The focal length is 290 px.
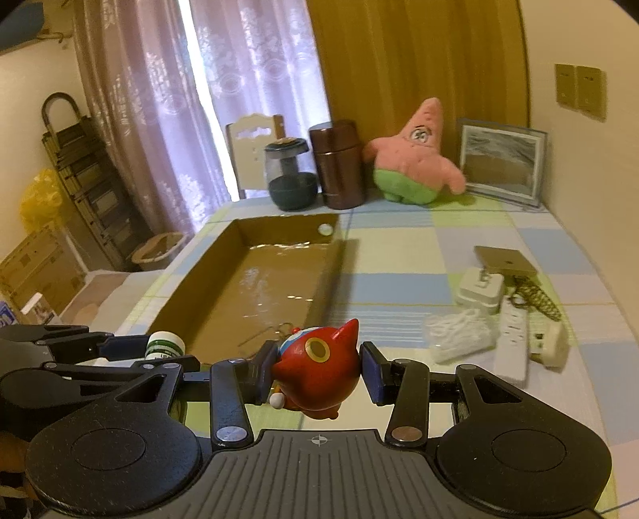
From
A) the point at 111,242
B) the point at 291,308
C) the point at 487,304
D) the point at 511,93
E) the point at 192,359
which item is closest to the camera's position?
the point at 192,359

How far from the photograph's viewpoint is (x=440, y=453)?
4.9cm

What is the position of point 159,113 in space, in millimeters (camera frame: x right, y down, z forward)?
(-990, -1007, 1456)

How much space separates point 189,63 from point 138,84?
1.366 ft

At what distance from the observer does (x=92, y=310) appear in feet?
3.31

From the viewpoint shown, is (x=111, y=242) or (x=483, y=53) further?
(x=111, y=242)

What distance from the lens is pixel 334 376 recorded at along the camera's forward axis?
0.12 metres

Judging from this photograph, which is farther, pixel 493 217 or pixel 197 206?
pixel 197 206

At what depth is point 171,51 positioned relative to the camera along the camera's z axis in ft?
3.91

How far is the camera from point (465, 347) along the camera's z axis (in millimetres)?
303

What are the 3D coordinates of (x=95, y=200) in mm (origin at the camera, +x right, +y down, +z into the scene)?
(-1609, -539, 1655)

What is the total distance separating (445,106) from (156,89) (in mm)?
1674

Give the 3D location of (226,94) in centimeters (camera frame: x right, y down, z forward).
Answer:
(-50.9, -99.8, 137.3)

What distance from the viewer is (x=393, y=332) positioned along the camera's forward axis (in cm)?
36.3

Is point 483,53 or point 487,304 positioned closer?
point 487,304

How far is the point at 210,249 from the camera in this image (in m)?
0.49

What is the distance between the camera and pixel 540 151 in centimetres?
46.2

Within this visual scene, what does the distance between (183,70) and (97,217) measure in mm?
1177

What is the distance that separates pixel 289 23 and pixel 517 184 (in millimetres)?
1334

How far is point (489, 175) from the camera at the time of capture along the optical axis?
0.57 metres

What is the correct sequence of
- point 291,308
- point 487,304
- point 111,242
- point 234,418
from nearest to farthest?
point 234,418 → point 487,304 → point 291,308 → point 111,242

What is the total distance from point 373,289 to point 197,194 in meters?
1.69

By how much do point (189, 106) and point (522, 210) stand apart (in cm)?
171.1
